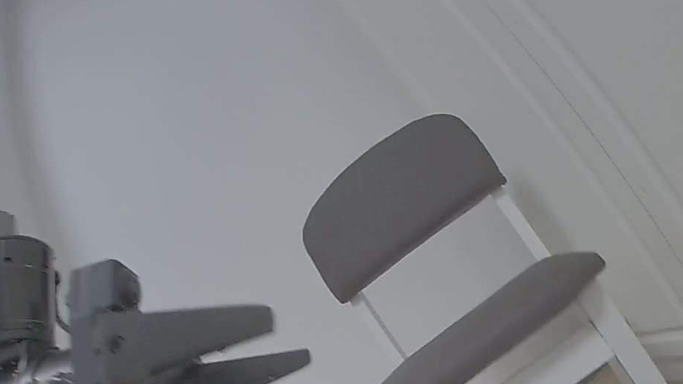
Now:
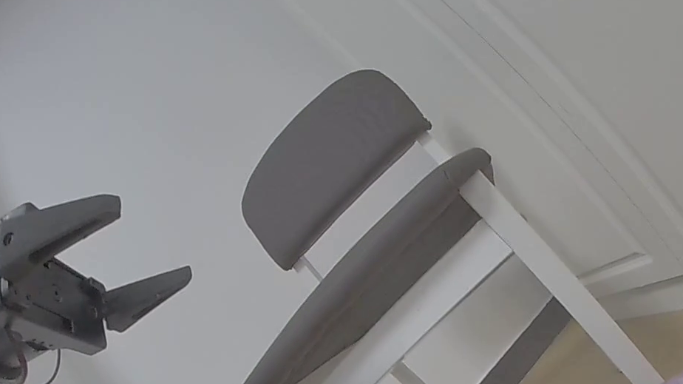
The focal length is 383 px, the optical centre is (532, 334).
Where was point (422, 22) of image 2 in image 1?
[506, 74]
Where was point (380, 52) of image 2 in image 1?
[458, 96]
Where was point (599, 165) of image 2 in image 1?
[666, 243]
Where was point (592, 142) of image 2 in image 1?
[663, 221]
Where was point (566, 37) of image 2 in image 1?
[657, 122]
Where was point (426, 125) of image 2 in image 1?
[501, 180]
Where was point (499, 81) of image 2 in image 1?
[578, 147]
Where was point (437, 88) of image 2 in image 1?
[510, 139]
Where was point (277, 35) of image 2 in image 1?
[343, 52]
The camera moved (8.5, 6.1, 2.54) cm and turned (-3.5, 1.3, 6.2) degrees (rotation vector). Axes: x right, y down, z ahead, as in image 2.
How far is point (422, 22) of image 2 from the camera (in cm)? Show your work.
Same point in image 1: (506, 74)
Lens distortion: too large to triangulate
Estimated depth ≈ 55.7 cm
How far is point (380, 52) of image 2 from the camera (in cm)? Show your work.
Same point in image 1: (458, 96)
Lens distortion: too large to triangulate
Estimated depth ≈ 67.9 cm
